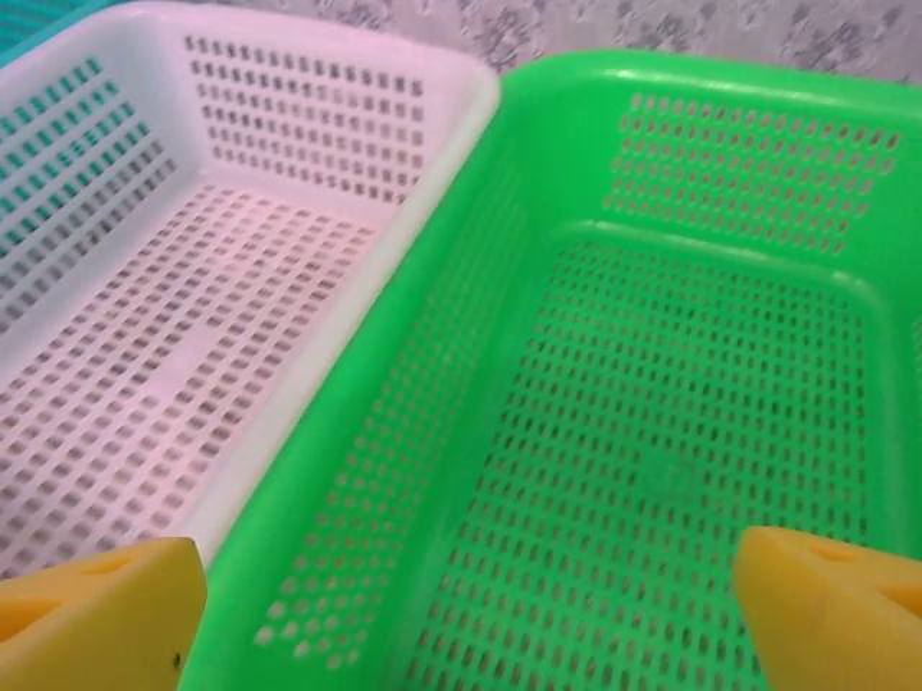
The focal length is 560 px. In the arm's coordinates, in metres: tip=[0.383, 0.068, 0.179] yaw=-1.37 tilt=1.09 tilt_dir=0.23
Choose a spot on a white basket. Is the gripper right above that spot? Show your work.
White basket: pixel (212, 164)
Going straight down, the gripper lands at: (487, 676)
Error right in the picture ≈ -0.175 m
Error up in the picture ≈ 0.296 m
Picture right, in the arm's axes = (cos(yaw), sin(yaw)) = (cos(-1.37), sin(-1.37)) = (0.199, -0.980)
Picture up, in the arm's axes = (-sin(yaw), cos(yaw)) = (0.980, 0.199)
Move = error right * picture right + error up * picture up = -0.175 * (0.199, -0.980) + 0.296 * (0.980, 0.199) = (0.255, 0.230) m
Goal = tip + move = (0.383, 0.068) + (0.255, 0.230) = (0.638, 0.298) m
Length of the move = sqrt(0.255^2 + 0.230^2) = 0.343 m
Lined up (within 0.02 m)? 0.343 >= 0.02, so no
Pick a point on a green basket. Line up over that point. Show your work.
Green basket: pixel (638, 349)
Going straight down, the gripper lands at: (487, 676)
Error right in the picture ≈ 0.084 m
Error up in the picture ≈ 0.149 m
Picture right, in the arm's axes = (cos(yaw), sin(yaw)) = (cos(-1.37), sin(-1.37)) = (0.199, -0.980)
Picture up, in the arm's axes = (-sin(yaw), cos(yaw)) = (0.980, 0.199)
Move = error right * picture right + error up * picture up = 0.084 * (0.199, -0.980) + 0.149 * (0.980, 0.199) = (0.163, -0.053) m
Goal = tip + move = (0.383, 0.068) + (0.163, -0.053) = (0.546, 0.015) m
Length of the move = sqrt(0.163^2 + (-0.053)^2) = 0.171 m
Lined up already (within 0.02 m)? 0.171 >= 0.02, so no
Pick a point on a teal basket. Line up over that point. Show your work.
Teal basket: pixel (33, 28)
Going straight down, the gripper lands at: (487, 676)
Error right in the picture ≈ -0.255 m
Error up in the picture ≈ 0.323 m
Picture right, in the arm's axes = (cos(yaw), sin(yaw)) = (cos(-1.37), sin(-1.37)) = (0.199, -0.980)
Picture up, in the arm's axes = (-sin(yaw), cos(yaw)) = (0.980, 0.199)
Move = error right * picture right + error up * picture up = -0.255 * (0.199, -0.980) + 0.323 * (0.980, 0.199) = (0.266, 0.314) m
Goal = tip + move = (0.383, 0.068) + (0.266, 0.314) = (0.649, 0.382) m
Length of the move = sqrt(0.266^2 + 0.314^2) = 0.412 m
Lined up already (within 0.02 m)? 0.412 >= 0.02, so no
